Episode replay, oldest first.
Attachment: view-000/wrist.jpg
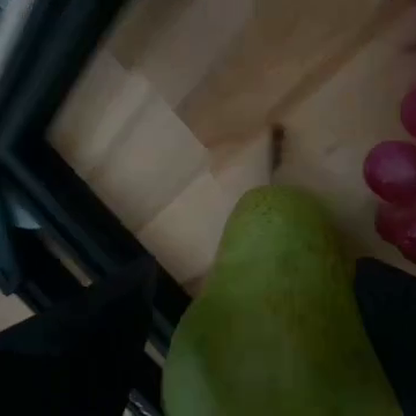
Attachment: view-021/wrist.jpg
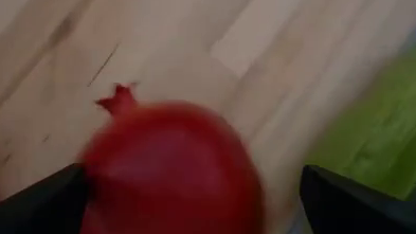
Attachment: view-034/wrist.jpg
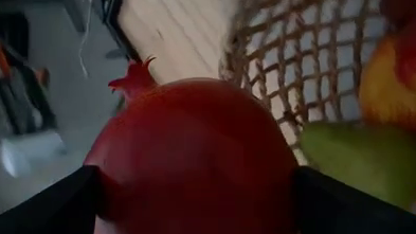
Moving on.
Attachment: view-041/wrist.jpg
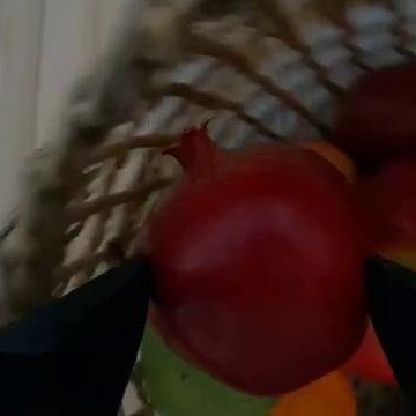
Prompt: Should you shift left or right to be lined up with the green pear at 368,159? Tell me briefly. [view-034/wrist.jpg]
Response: Right, I think.

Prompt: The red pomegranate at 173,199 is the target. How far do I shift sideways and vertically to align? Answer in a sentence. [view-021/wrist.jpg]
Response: The offset is 0.4 in left and 0.1 in down.

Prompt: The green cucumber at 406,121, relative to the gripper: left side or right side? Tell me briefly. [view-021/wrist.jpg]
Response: Right.

